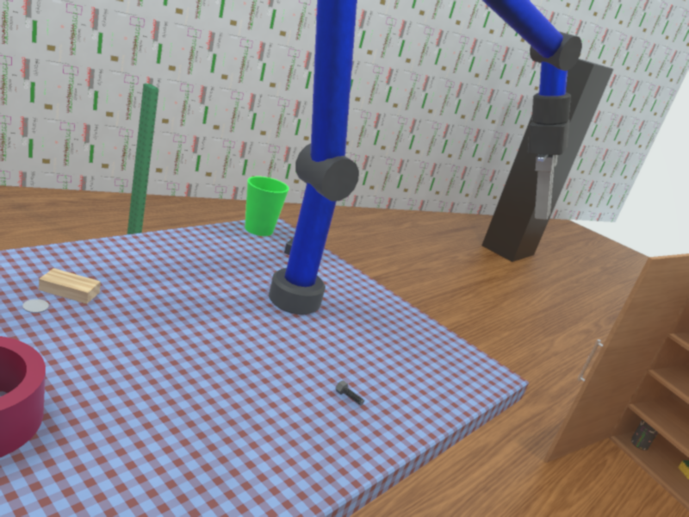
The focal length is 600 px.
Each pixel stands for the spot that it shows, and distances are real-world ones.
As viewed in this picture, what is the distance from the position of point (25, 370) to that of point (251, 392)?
20.9cm

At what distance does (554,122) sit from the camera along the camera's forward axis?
97.0 centimetres

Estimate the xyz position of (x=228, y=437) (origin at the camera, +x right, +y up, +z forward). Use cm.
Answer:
(-10.6, -16.3, 54.4)

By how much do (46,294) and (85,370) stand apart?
14.5cm

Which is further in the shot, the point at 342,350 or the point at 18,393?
the point at 342,350

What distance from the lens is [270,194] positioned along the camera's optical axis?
0.91 metres

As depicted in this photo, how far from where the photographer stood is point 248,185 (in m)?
0.93

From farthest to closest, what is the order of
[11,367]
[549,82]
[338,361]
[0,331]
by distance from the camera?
1. [549,82]
2. [338,361]
3. [0,331]
4. [11,367]

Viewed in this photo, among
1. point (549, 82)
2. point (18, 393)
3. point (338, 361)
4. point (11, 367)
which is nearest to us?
point (18, 393)

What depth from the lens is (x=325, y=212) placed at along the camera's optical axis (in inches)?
28.36

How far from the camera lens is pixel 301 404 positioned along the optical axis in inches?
24.03

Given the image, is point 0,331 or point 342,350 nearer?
point 0,331

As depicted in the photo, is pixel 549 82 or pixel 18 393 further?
pixel 549 82

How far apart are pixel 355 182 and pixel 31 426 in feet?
1.38

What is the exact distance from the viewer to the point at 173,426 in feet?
1.77

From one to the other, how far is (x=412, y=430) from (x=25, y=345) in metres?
0.38

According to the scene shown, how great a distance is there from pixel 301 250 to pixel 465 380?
257 mm

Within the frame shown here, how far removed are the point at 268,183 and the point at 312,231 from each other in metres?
0.27

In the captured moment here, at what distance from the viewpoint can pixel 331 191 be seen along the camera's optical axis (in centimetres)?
69.8

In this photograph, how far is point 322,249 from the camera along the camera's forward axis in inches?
29.58

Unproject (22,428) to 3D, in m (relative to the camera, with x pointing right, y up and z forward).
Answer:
(-0.254, -0.135, 0.471)

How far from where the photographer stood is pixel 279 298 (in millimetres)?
759

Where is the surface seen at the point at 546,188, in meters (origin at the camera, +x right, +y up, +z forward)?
(0.349, 0.121, 1.030)
